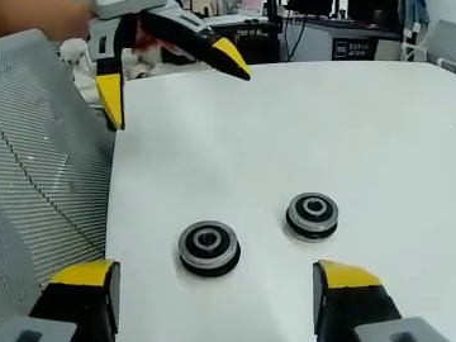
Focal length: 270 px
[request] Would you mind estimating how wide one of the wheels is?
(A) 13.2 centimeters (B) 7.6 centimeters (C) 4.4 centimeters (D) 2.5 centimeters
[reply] C
